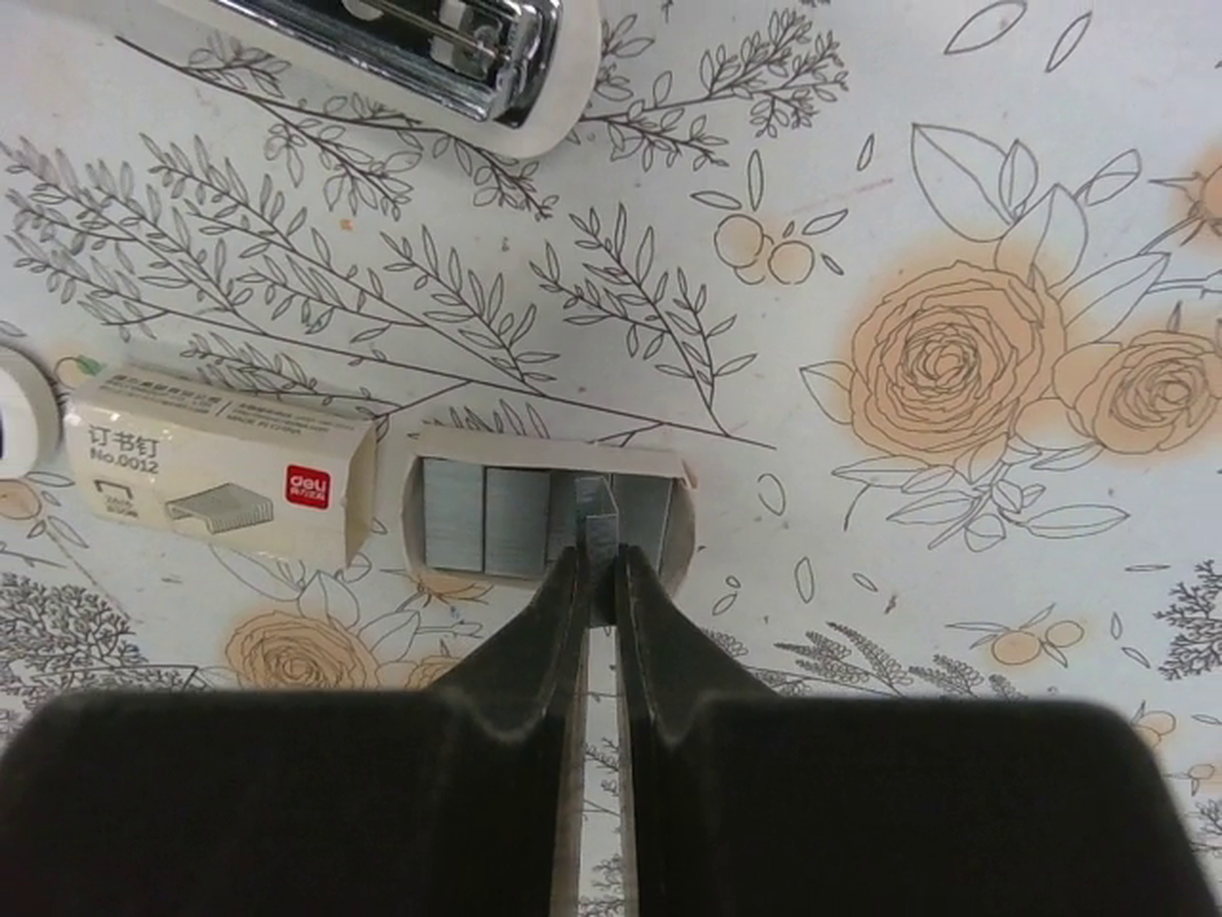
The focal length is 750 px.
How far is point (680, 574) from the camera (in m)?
0.165
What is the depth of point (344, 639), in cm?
18.9
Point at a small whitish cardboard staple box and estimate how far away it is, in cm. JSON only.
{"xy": [243, 472], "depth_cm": 14.4}
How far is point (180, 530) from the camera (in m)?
0.154
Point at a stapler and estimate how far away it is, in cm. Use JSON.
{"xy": [499, 75], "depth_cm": 10.7}
